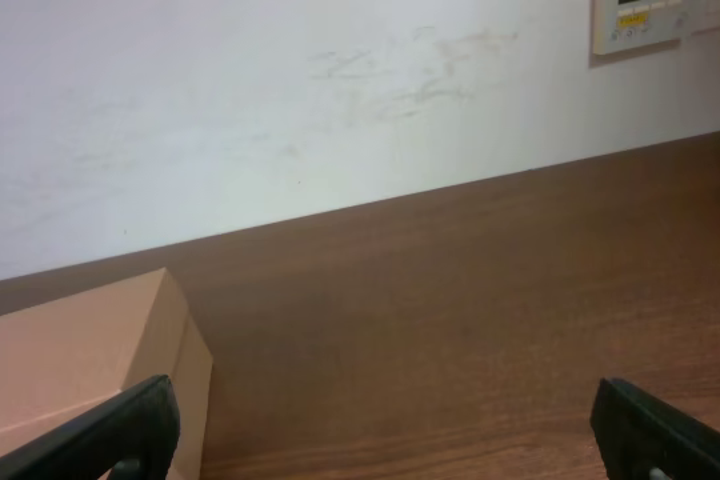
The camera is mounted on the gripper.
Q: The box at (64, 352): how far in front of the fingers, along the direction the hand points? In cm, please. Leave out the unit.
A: 13.6
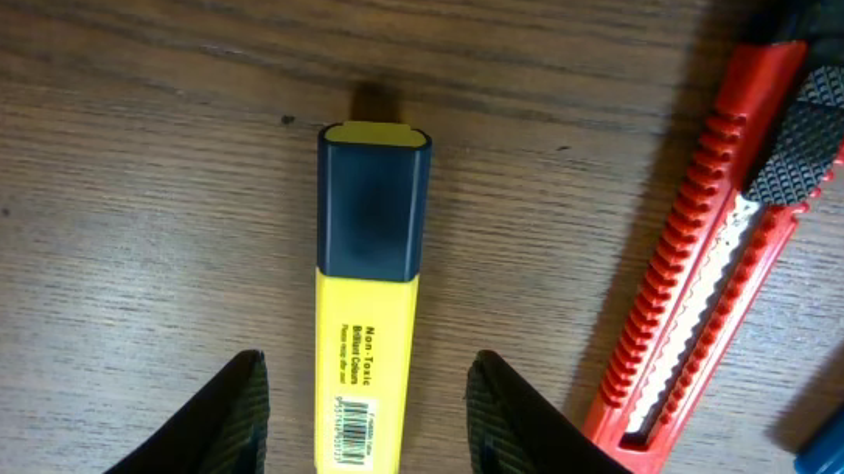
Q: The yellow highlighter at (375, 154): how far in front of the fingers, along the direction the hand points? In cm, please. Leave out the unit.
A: 2.6
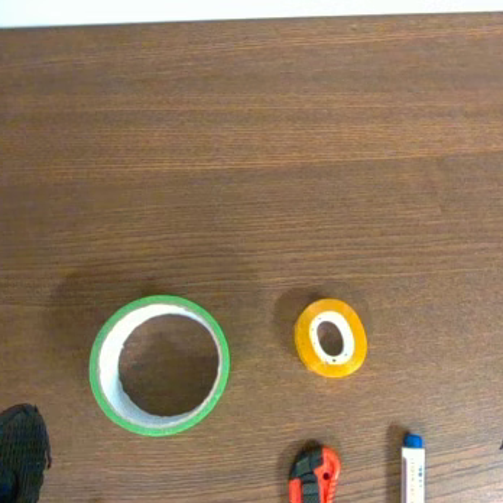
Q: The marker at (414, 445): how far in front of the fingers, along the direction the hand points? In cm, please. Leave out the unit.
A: 17.6
